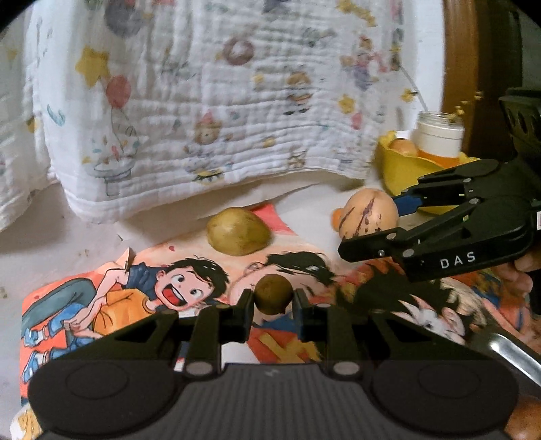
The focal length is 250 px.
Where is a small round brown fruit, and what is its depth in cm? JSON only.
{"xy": [273, 293], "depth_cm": 15.5}
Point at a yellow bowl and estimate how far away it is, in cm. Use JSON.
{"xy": [402, 169], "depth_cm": 34.2}
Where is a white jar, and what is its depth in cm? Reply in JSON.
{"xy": [438, 134], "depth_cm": 29.9}
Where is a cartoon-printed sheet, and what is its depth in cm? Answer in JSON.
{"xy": [142, 298], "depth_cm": 22.6}
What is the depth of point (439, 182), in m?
0.174
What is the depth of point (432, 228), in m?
0.125
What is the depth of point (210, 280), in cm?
25.6
